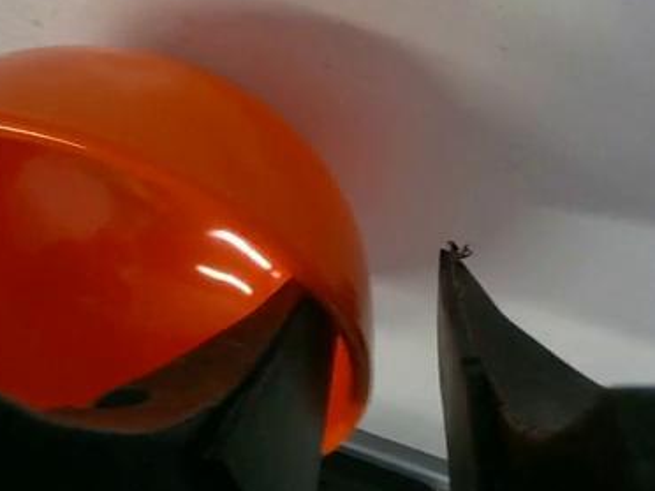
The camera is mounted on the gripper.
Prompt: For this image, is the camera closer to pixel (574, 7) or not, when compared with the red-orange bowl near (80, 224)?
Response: yes

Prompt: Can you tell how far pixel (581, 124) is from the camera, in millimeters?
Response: approximately 137 millimeters

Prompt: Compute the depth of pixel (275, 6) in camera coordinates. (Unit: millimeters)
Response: approximately 141 millimeters

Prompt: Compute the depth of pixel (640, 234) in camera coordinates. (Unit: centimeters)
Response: approximately 15.5 centimeters

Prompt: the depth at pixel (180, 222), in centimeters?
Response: approximately 19.2 centimeters

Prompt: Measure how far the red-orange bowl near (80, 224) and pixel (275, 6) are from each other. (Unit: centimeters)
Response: approximately 8.7 centimeters

